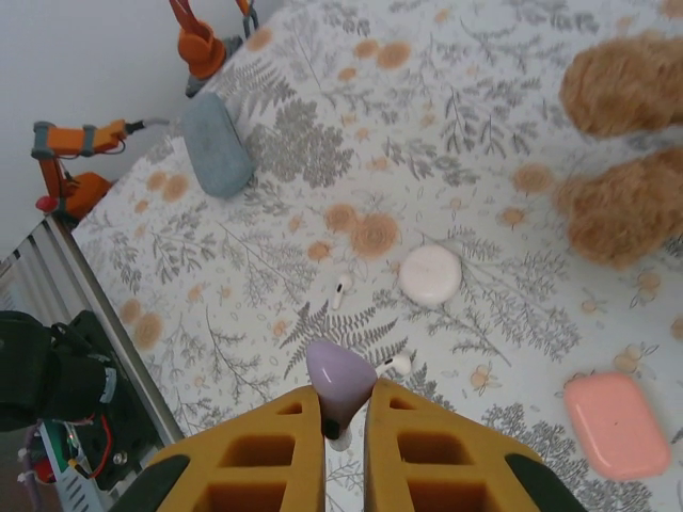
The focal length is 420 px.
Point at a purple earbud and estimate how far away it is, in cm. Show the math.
Location: (338, 376)
Edge pixels: (316, 391), (376, 376)
Span in the image = sqrt((376 - 316)^2 + (391 - 376)^2) = 62 px
Actual span: about 1.3 cm
Depth = focal length * actual span / span in the image = 420 * 1.3 / 62 = 8.8 cm
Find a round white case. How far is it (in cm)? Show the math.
Location: (429, 275)
Edge pixels: (408, 297), (453, 253)
Span in the image = sqrt((453 - 408)^2 + (297 - 253)^2) = 63 px
Actual span: about 5.0 cm
Depth = focal length * actual span / span in the image = 420 * 5.0 / 63 = 33.3 cm
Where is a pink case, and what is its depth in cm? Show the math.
Location: (618, 424)
Edge pixels: (580, 443), (652, 411)
Span in the image = sqrt((652 - 580)^2 + (443 - 411)^2) = 79 px
Actual span: about 4.5 cm
Depth = focal length * actual span / span in the image = 420 * 4.5 / 79 = 23.9 cm
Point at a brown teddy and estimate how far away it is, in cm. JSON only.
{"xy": [626, 209], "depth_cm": 25.1}
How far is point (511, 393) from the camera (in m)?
0.296
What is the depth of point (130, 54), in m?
0.576
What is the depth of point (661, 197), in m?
0.249
